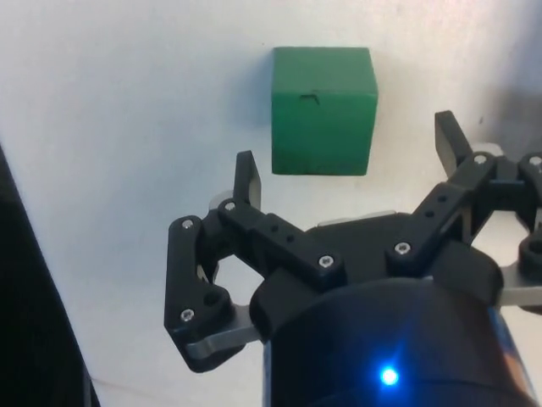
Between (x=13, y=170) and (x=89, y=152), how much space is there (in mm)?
56

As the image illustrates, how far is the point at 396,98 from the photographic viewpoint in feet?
0.96

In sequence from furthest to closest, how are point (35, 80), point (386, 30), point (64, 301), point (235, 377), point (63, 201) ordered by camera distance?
point (235, 377)
point (64, 301)
point (63, 201)
point (35, 80)
point (386, 30)

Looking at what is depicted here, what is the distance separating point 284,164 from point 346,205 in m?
0.10

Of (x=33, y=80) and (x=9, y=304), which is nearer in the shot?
(x=33, y=80)

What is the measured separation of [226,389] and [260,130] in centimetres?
31.2

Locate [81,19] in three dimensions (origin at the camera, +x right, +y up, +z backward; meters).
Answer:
(-0.099, 0.099, -0.268)

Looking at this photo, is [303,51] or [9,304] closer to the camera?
[303,51]

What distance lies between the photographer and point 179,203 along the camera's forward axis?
0.35m

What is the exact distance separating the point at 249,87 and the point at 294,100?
58mm

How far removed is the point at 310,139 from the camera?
0.25 m

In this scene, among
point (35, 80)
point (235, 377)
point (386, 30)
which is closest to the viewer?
point (386, 30)

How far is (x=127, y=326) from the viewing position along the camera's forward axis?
1.477 ft

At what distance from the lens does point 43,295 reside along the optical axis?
425 mm

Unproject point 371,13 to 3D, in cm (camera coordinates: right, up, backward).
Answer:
(5.0, 10.0, -26.2)

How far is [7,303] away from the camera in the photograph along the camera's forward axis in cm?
43.5

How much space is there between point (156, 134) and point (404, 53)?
5.93 inches

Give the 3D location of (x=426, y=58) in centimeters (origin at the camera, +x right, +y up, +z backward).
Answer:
(8.2, 8.2, -27.7)

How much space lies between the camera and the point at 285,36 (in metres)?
0.27

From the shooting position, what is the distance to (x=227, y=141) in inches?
12.43

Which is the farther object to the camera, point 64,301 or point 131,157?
point 64,301

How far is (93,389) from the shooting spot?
530mm

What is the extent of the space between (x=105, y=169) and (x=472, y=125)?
22.8cm
